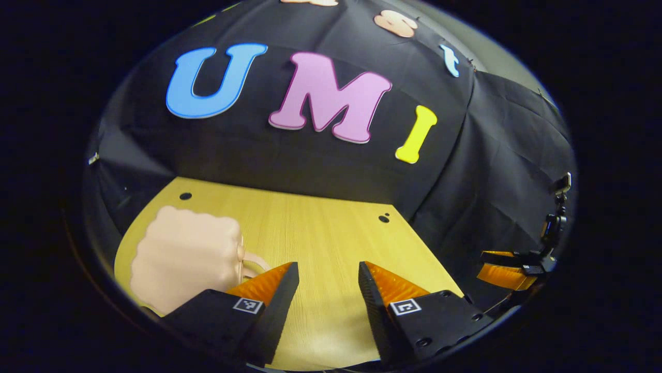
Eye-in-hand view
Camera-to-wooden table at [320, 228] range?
Maybe 56.0cm.
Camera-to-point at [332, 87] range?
Maybe 41.7cm.
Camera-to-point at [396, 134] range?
Maybe 56.0cm.
